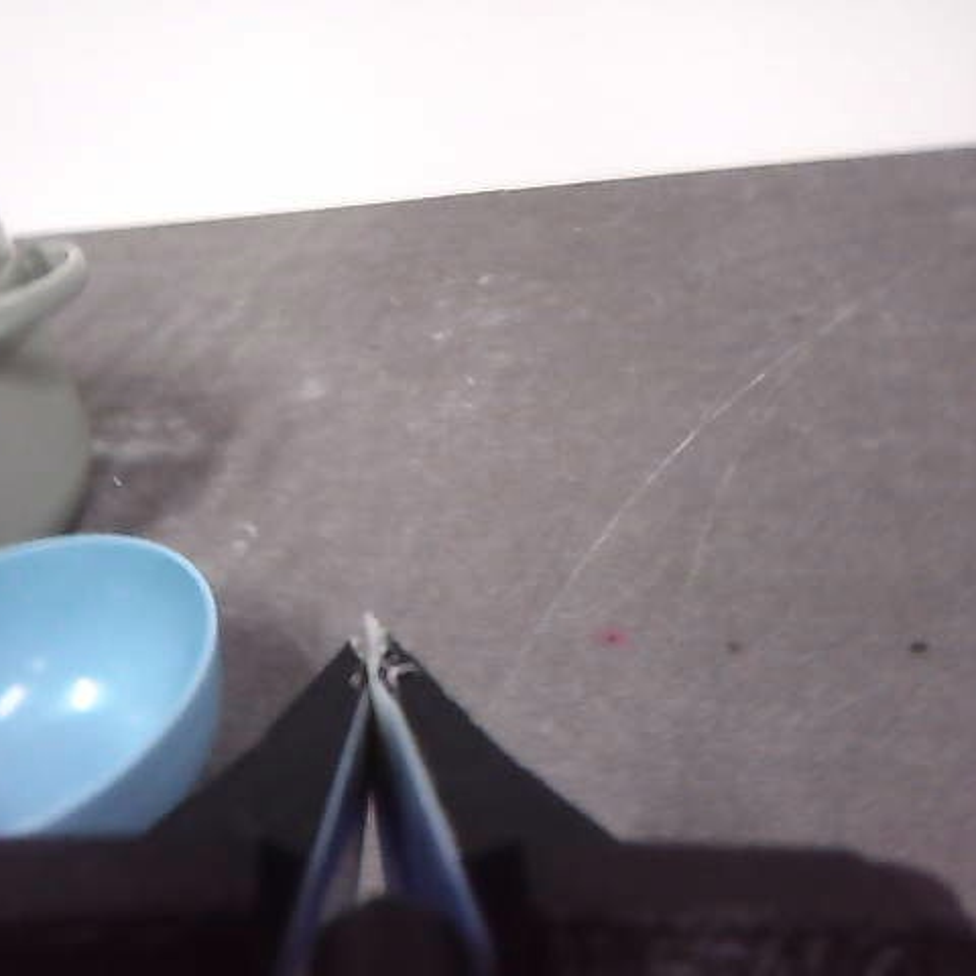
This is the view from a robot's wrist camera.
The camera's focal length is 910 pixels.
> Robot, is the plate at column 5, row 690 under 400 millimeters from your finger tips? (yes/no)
Yes.
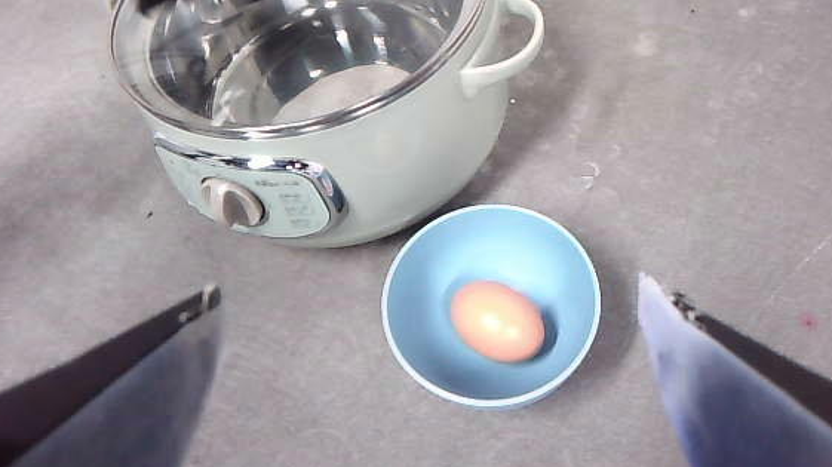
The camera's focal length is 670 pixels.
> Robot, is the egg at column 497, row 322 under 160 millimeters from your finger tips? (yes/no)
No.
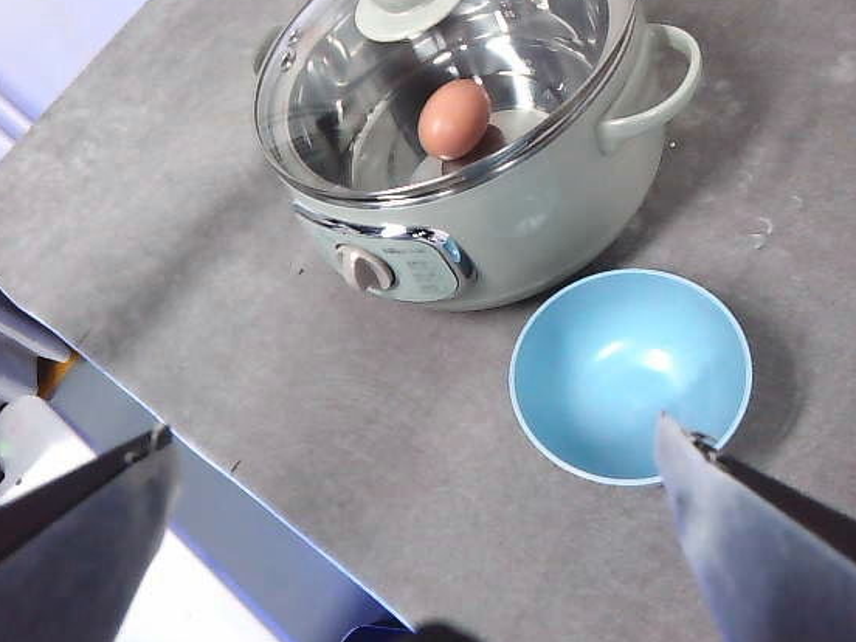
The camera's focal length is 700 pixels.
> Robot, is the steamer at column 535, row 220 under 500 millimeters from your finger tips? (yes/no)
Yes.
